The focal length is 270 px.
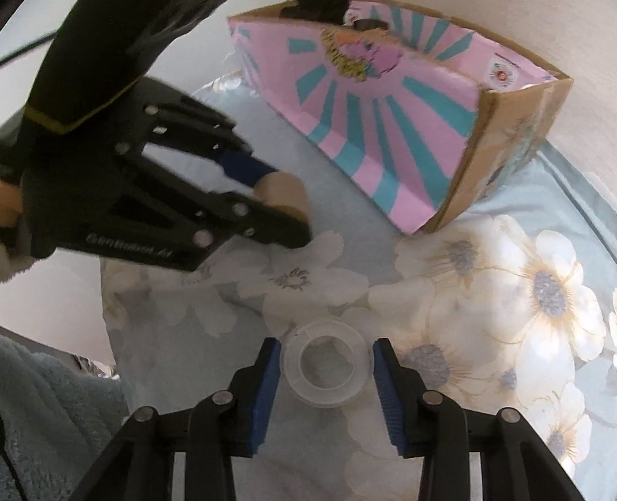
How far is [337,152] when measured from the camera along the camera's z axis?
0.593 ft

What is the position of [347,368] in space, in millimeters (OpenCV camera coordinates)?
(18, 56, 120)

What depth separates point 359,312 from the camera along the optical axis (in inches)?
5.22

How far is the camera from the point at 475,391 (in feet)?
0.344

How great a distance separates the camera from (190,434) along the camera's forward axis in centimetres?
5.6

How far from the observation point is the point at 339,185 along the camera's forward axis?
175 millimetres

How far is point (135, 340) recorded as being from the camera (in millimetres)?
137

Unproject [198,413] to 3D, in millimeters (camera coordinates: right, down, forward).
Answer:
(-33, 47, 64)

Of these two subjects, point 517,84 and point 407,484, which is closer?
point 407,484

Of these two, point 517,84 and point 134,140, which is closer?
point 134,140

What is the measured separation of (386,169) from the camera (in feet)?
0.505

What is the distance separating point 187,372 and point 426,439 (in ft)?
0.397

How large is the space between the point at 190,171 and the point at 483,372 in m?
0.244

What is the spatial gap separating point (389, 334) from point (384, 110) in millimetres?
116

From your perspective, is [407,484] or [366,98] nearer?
[407,484]

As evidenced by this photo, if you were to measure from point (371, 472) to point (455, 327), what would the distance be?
3.37 inches

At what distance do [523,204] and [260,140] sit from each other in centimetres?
21.3

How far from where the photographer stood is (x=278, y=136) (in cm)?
20.7

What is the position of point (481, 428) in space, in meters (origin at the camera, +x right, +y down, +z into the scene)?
(0.053, 0.054, 0.057)

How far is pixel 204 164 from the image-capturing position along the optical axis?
0.201 m

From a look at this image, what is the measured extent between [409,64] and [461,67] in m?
0.165
